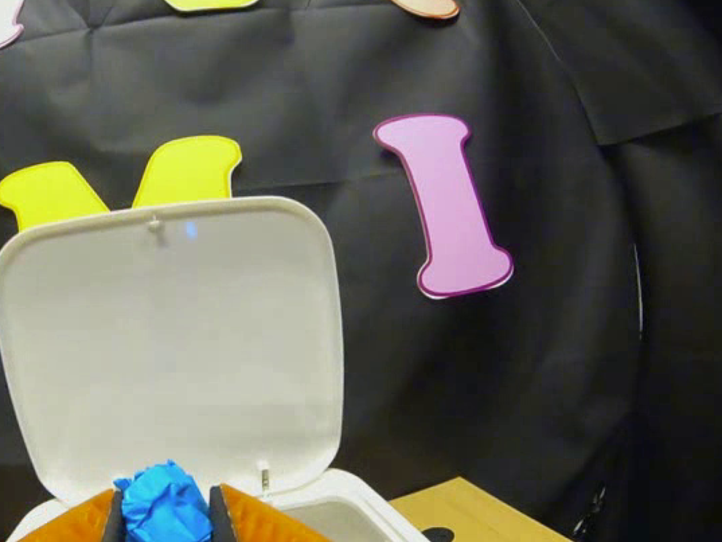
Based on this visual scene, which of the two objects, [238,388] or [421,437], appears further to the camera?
[421,437]

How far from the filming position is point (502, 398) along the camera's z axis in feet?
2.11

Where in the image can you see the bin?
(391, 534)

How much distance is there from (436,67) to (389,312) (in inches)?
18.59

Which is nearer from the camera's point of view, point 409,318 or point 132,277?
point 132,277

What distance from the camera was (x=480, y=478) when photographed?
0.64m

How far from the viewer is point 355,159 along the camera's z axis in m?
0.60

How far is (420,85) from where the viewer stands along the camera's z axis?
0.67 m

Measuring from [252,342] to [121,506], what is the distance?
106mm

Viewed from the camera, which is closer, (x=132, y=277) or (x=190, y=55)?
(x=132, y=277)

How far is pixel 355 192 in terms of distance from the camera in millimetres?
594

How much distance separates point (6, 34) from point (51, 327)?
0.67 m

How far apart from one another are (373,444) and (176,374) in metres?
0.52

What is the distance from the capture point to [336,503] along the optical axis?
0.19 m

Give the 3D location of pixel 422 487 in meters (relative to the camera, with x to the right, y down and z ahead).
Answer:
(0.139, 0.387, 0.637)

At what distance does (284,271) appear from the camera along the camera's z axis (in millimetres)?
198

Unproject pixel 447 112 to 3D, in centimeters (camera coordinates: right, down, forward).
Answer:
(16.4, -28.2, 65.7)

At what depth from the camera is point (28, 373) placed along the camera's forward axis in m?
0.15
